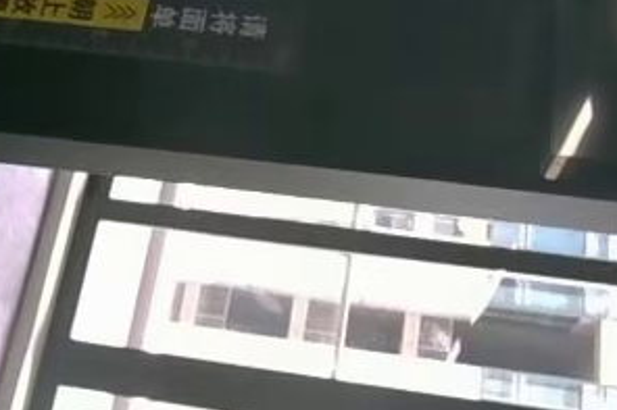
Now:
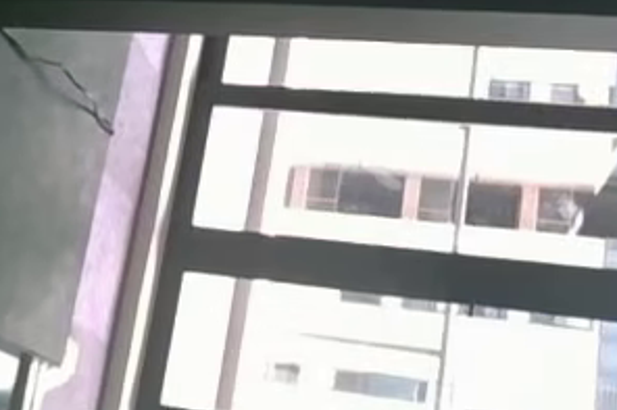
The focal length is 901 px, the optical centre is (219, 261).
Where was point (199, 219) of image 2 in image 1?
[77, 333]
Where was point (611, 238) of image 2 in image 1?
[487, 367]
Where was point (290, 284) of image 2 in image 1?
[169, 403]
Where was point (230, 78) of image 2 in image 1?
[118, 193]
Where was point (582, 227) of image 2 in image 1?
[459, 355]
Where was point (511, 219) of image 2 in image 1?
[394, 344]
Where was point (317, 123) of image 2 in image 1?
[205, 243]
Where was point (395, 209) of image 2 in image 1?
[281, 329]
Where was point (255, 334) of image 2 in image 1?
out of view
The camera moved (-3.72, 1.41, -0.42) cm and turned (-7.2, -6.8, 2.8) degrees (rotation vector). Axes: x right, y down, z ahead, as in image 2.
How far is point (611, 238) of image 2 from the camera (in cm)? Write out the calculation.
In image 1: (487, 367)
Lens distortion: small
With the camera's turn undone = (487, 367) rotated by (7.2, 6.8, -2.8) degrees = (609, 239)
Parallax in x = 609 - 611 = -2 px, too small to triangulate
Depth by eye ≈ 265.3 cm
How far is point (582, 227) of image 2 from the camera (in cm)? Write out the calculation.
In image 1: (459, 355)
Lens distortion: small
With the camera's turn undone = (459, 355) rotated by (7.2, 6.8, -2.8) degrees = (578, 228)
Parallax in x = 578 - 582 = -4 px, too small to triangulate
Depth by eye ≈ 268.8 cm
